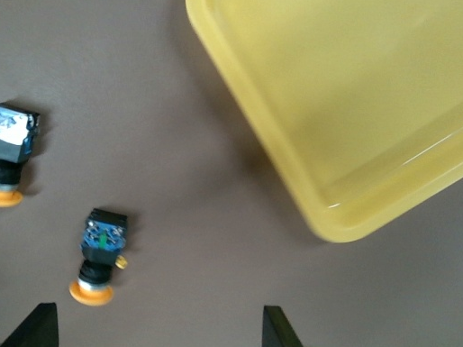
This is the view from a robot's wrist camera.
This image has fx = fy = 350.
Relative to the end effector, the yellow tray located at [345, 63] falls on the right.
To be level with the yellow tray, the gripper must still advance fifteen centimetres.
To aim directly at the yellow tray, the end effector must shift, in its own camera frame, up.
